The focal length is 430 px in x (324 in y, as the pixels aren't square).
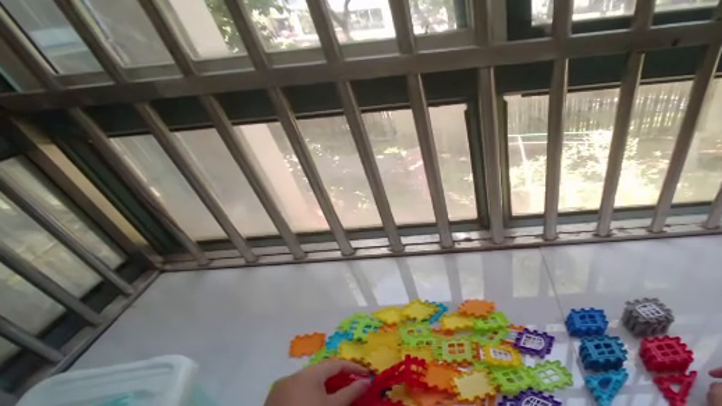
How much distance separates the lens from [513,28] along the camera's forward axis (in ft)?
2.04

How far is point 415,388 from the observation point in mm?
504

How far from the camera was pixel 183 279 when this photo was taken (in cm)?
96.3

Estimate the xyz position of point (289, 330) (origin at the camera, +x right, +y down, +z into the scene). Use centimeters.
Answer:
(-15.1, 35.7, 91.2)

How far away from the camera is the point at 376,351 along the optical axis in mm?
574

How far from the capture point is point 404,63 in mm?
622

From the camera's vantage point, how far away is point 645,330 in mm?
497

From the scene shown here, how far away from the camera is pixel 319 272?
915 millimetres

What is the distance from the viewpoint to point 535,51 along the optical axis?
58.8 centimetres

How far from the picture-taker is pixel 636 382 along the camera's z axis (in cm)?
43.1
